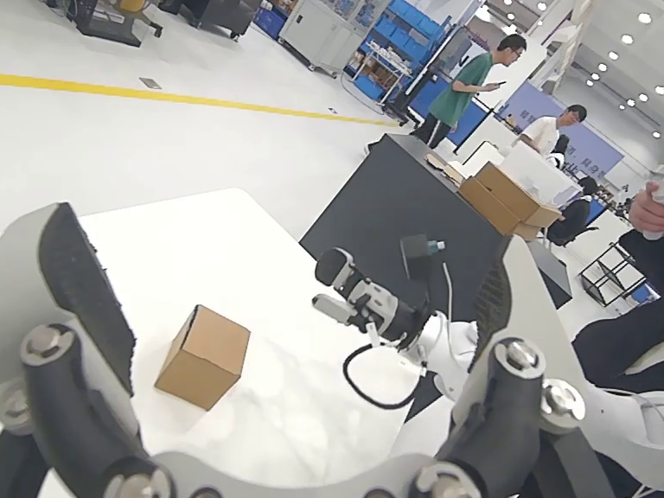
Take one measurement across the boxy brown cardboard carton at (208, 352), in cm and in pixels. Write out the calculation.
Real size ≈ 11.2 cm
Edge pixels: (188, 401), (224, 317)
Apparent size = √((224 − 188)² + (401 − 317)²) = 91 px
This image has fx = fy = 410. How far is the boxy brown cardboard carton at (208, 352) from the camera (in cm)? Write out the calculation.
Distance = focal length × real size / apparent size = 410 × 11.2 / 91 = 50.5 cm
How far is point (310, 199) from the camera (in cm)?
286.7
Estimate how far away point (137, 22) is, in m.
3.416
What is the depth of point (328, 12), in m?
5.702
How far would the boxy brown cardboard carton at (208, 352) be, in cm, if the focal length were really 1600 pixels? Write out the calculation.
Distance = focal length × real size / apparent size = 1600 × 11.2 / 91 = 196.9 cm
